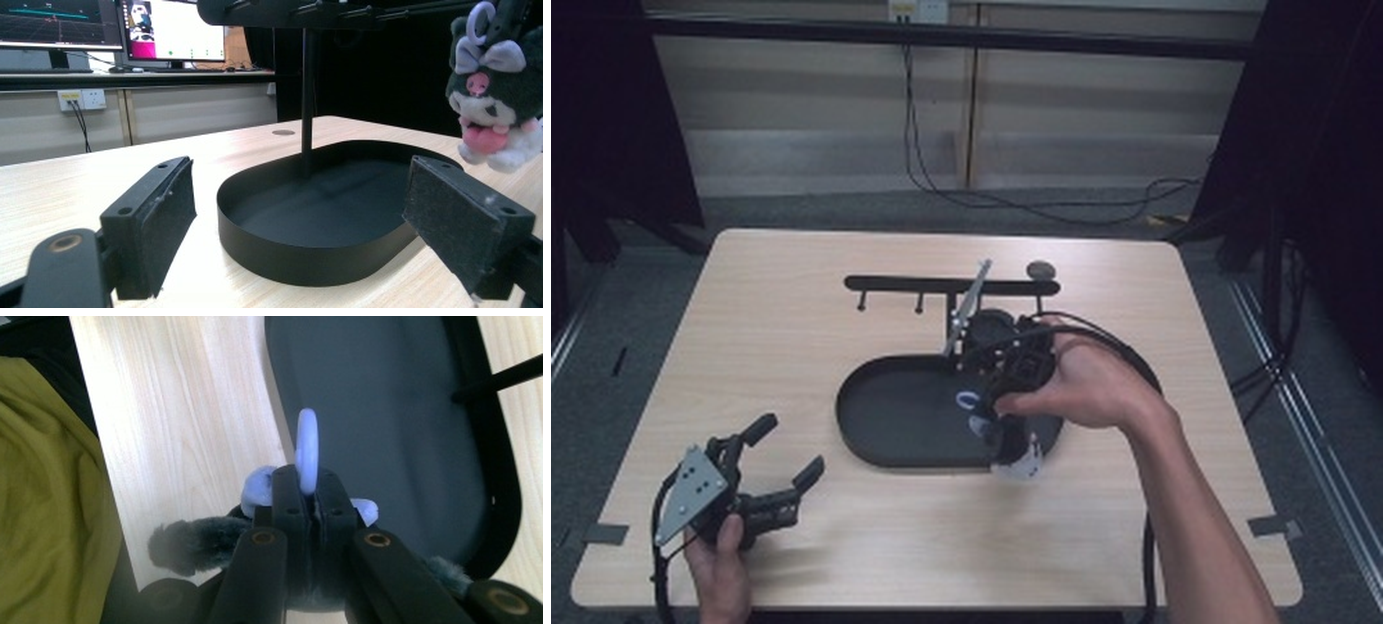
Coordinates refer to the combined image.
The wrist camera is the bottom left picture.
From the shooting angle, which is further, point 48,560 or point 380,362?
point 48,560

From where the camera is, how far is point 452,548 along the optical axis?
0.821ft

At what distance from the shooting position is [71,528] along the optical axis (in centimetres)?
30.0

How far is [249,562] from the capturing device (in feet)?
0.206

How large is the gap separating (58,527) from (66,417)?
0.399 feet

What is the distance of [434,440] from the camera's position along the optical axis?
24.9 centimetres

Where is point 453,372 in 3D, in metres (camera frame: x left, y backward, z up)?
(-0.150, -0.246, 0.081)

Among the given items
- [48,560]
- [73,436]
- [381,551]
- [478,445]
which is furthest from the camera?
[73,436]

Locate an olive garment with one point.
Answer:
(38, 515)

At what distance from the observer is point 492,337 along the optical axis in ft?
0.811

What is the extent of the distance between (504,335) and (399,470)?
14.1 cm

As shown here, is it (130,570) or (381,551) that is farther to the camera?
(130,570)

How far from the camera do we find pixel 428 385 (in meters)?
0.247

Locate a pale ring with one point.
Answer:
[307,445]

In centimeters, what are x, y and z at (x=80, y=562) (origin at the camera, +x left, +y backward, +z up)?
(19.9, -31.4, -9.6)

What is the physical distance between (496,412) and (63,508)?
389 millimetres

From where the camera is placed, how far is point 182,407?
0.258m

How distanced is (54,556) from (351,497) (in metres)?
0.294

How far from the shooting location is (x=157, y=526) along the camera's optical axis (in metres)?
0.263
